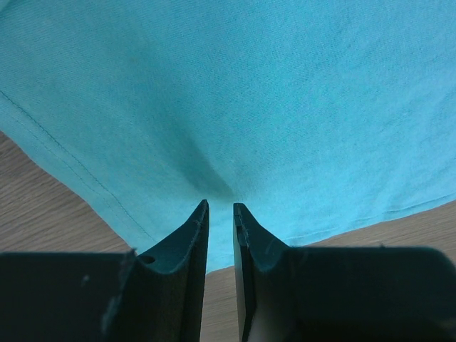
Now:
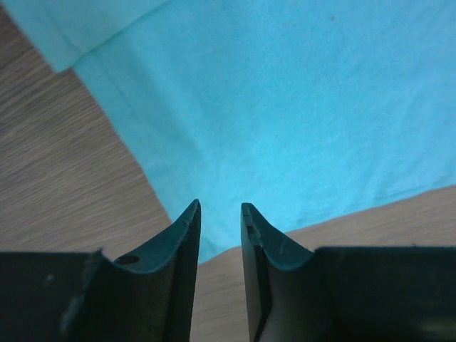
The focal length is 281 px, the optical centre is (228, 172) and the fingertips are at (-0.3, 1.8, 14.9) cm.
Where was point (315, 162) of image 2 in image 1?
[310, 178]
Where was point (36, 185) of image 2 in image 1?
out of view
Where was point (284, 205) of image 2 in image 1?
[273, 226]
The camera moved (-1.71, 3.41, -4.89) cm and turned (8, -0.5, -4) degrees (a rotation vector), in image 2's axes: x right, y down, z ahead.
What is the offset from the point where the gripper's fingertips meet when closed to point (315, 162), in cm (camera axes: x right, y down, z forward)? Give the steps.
In image 1: (310, 178)
Lens distortion: small
With the camera's turn undone = (310, 178) rotated by (-8, 0.5, 4) degrees = (312, 224)
Parallax in y = 224 - 162 = 62 px
Pixels from centre = 224 - 172 = 52 px
Depth = (focal length · move down - pixels from centre · move ahead) / parallax = (281 · 3.41 - 52 · (-4.89)) / 62 = (958.21 - (-254.28)) / 62 = 1212.49 / 62 = 19.6 cm
Right of the camera = (x - centre x) · depth / focal length = (315 - 228) · 19.6 / 281 = 6.1 cm
Down from the camera = (y - centre y) · depth / focal length = (162 - 172) · 19.6 / 281 = -0.7 cm
From the fingertips = (right, down, depth) - fingertips = (6.1, -0.7, 19.6) - (-0.3, 1.8, 14.9) = (6.4, -2.5, 4.7) cm
Between the fingers? no
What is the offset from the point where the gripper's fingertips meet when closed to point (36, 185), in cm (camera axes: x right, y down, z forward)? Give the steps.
In image 1: out of view, so can't triangulate
Estimated depth ≈ 21.7 cm
Right of the camera ≈ -15.1 cm
Down from the camera ≈ 1.0 cm
From the fingertips = (right, down, depth) - fingertips = (-15.1, 1.0, 21.7) - (-0.3, 1.8, 14.9) = (-14.8, -0.8, 6.8) cm
Between the fingers? no
